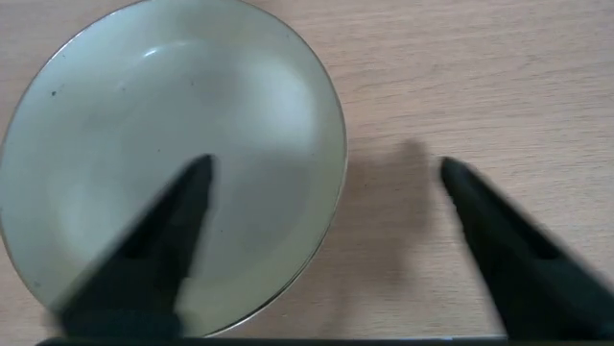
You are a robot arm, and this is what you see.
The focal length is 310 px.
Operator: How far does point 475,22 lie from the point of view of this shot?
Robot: 17.7 centimeters
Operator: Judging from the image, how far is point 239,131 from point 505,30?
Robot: 15.7 centimeters
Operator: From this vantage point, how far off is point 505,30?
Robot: 17.4 centimeters
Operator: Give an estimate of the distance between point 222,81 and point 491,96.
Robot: 14.2 centimeters
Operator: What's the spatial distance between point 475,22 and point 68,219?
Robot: 24.2 centimeters
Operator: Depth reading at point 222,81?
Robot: 16.5 centimeters
